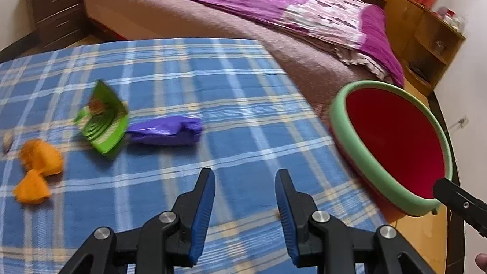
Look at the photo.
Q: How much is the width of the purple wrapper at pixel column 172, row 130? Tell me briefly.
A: Approximately 2.8 cm.
